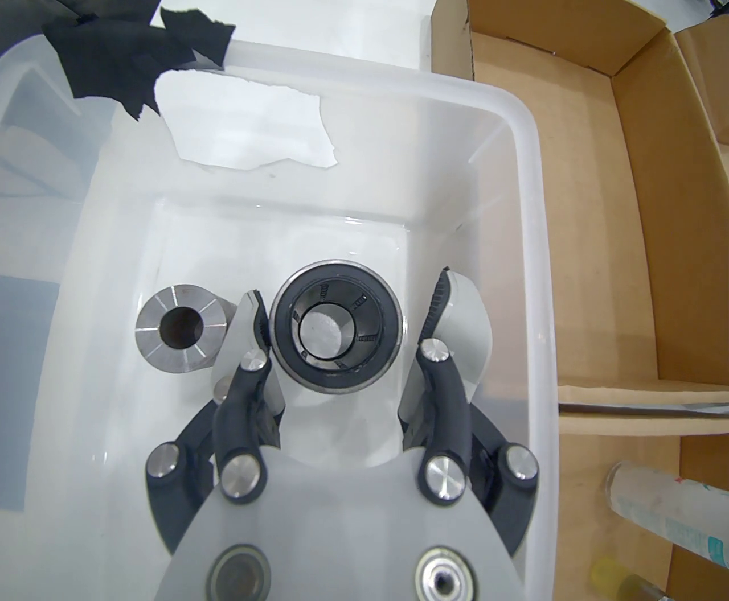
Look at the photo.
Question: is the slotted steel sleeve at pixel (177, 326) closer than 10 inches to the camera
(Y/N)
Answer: Y

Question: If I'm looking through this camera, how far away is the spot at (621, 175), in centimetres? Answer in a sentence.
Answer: From the lens, the spot at (621, 175) is about 23.0 centimetres away.

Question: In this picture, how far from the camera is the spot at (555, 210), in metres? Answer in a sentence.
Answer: The spot at (555, 210) sits 0.211 metres from the camera.

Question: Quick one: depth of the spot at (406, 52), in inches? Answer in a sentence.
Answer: The spot at (406, 52) has a depth from the camera of 8.9 inches.

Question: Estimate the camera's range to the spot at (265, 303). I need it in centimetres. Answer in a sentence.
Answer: The estimated depth of the spot at (265, 303) from the camera is 17.1 centimetres.

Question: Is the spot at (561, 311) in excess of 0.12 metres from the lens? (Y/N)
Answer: Y

